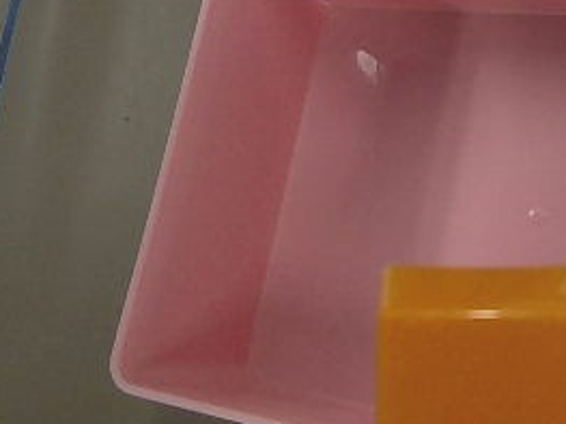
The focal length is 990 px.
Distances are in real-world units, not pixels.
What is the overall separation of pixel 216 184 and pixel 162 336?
0.265 ft

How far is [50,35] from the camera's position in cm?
70.2

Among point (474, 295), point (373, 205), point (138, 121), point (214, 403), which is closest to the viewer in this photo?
point (474, 295)

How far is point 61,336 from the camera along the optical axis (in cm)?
63.7

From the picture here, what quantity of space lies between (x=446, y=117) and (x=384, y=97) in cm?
4.1

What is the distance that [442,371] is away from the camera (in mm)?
119

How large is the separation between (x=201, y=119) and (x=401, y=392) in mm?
396

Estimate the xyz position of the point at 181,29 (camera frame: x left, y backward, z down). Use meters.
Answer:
(0.065, -0.645, -0.118)

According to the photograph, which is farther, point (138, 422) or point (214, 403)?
point (138, 422)

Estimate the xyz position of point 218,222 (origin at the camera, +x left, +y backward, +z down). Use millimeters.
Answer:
(33, -527, 5)

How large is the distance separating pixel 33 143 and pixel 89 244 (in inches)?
3.61

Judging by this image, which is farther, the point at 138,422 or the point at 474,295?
the point at 138,422

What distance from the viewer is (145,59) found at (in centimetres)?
65.4

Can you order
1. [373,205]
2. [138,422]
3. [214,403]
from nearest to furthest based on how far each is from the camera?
[214,403] → [373,205] → [138,422]

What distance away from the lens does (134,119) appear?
0.648 m

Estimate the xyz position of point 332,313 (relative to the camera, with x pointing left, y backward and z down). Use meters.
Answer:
(-0.027, -0.541, 0.054)

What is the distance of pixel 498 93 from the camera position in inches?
20.37

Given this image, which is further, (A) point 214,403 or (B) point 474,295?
(A) point 214,403

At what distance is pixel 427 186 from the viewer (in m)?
0.527

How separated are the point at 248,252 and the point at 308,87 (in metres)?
0.104

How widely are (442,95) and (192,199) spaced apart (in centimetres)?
14.5

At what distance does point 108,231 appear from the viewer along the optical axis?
637 millimetres

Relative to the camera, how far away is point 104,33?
0.677 meters
